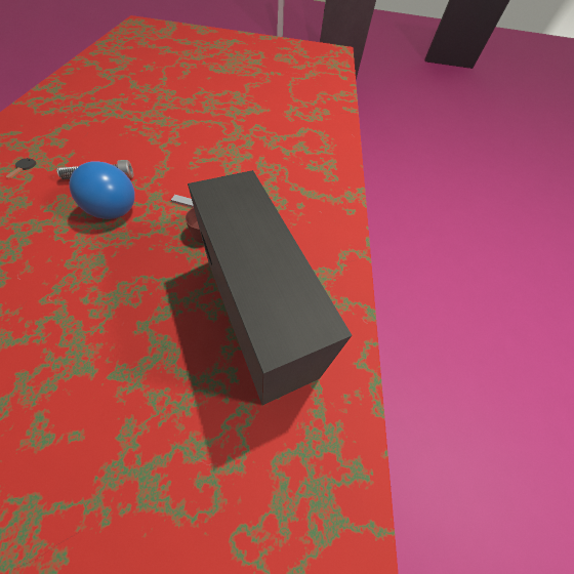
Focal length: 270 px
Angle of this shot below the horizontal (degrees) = 58
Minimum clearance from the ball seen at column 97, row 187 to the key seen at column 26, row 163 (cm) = 13
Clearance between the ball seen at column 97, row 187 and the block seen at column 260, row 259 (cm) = 12
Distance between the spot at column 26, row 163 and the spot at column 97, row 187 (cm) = 20
